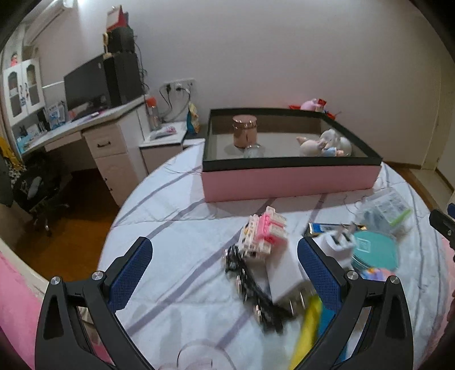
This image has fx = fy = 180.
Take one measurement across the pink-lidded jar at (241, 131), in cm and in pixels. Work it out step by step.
Actual size ≈ 4.2 cm
Opposite edges: (233, 131), (256, 131)
Size in pixels = 256 - 233 = 23 px
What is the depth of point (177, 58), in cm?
98.4
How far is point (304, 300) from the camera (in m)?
0.103
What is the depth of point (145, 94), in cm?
111.1
